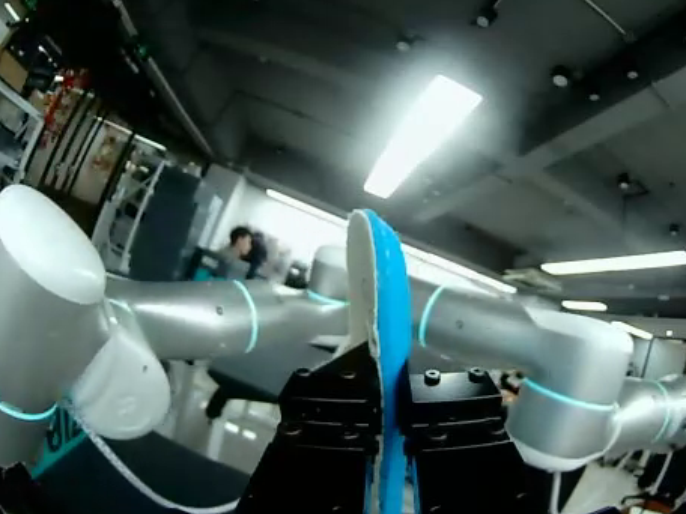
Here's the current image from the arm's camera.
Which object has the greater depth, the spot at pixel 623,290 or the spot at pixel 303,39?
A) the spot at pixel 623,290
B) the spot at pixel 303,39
A)
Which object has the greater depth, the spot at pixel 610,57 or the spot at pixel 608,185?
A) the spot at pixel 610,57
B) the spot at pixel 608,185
B)
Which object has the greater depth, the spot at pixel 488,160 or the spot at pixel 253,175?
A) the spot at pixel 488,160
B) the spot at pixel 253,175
B)
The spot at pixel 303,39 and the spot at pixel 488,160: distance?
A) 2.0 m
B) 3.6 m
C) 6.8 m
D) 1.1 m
A)
